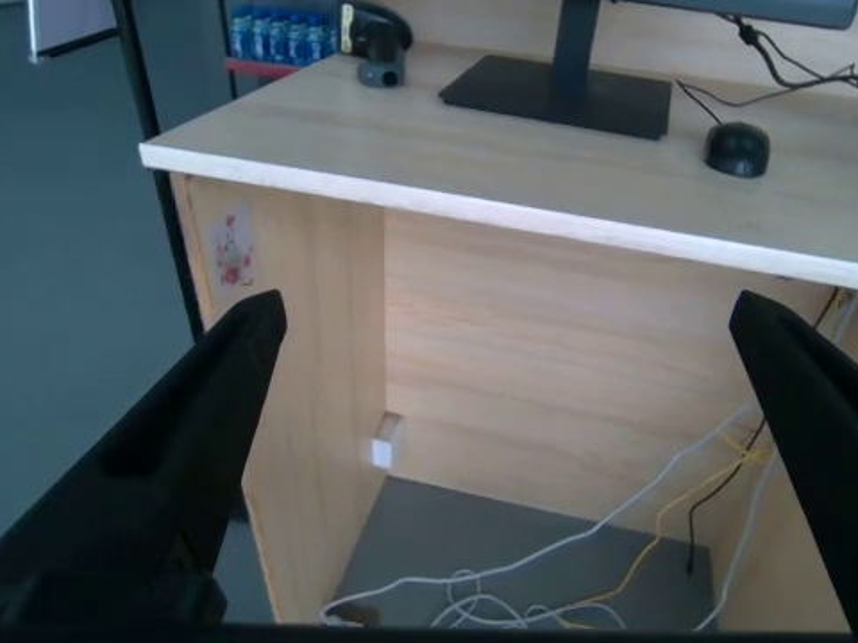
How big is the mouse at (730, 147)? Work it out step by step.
Real span: about 5.3 cm
Opposite edges: (707, 143), (768, 155)
Span in pixels = sqrt((768 - 707)^2 + (155 - 143)^2) = 62 px
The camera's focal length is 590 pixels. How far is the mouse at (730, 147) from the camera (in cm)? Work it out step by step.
Depth = focal length * real span / span in pixels = 590 * 5.3 / 62 = 50.4 cm
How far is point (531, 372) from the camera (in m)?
1.116
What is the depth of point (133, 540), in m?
0.072
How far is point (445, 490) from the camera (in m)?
1.323
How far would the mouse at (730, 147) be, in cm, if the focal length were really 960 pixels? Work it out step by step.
Depth = focal length * real span / span in pixels = 960 * 5.3 / 62 = 82.1 cm
